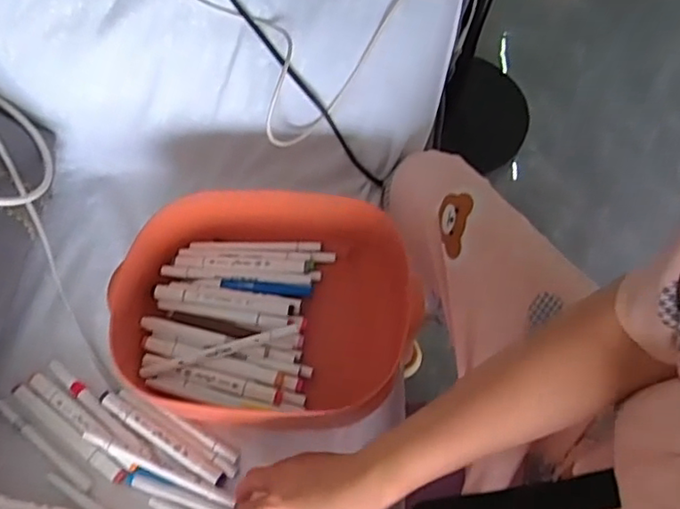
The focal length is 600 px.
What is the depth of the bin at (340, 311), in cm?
60.3
